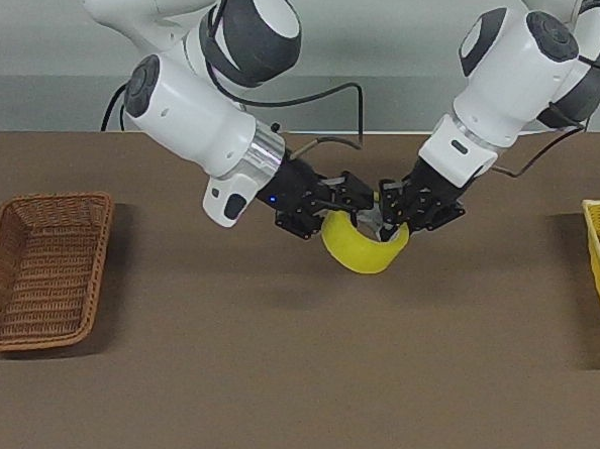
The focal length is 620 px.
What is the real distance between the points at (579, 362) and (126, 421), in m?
0.682
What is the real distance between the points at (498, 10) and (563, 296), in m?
0.497
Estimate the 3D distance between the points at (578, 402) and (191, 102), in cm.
68.8
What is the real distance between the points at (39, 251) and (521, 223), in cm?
83.8
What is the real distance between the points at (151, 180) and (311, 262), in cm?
36.3
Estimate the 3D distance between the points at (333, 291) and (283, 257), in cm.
11.1
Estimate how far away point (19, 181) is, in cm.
116.3
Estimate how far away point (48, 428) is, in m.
0.884
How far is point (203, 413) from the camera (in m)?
0.901
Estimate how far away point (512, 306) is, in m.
1.015
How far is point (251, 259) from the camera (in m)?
1.066
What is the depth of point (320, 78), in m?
1.918
